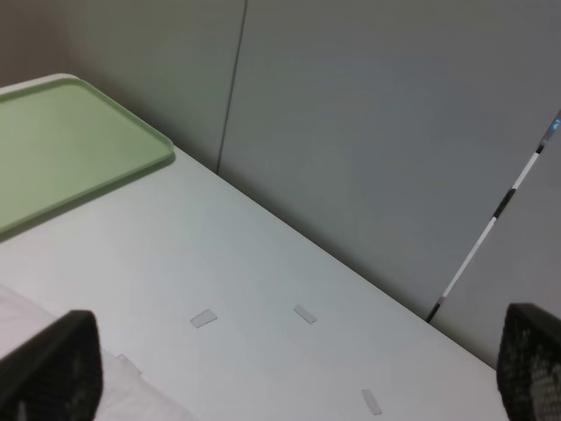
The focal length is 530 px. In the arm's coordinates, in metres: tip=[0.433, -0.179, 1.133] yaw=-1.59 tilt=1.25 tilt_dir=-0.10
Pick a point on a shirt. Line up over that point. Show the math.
Shirt: at (141, 404)
Where the gripper would land: below the image
Gap right in the image: about -0.048 m
Gap up in the image: about 0.182 m
Image right, in the arm's axes = (cos(yaw), sin(yaw)) = (cos(-1.59), sin(-1.59)) = (-0.019, -1.000)
Image up, in the arm's axes = (-sin(yaw), cos(yaw)) = (1.000, -0.019)
Move = gap right * image right + gap up * image up = -0.048 * (-0.019, -1.000) + 0.182 * (1.000, -0.019) = (0.183, 0.045) m
Goal = tip + move = (0.433, -0.179) + (0.183, 0.045) = (0.616, -0.134) m
Distance to move = sqrt(0.183^2 + 0.045^2) = 0.188 m
Already lined up (within 0.02 m)? 0.188 >= 0.02, so no
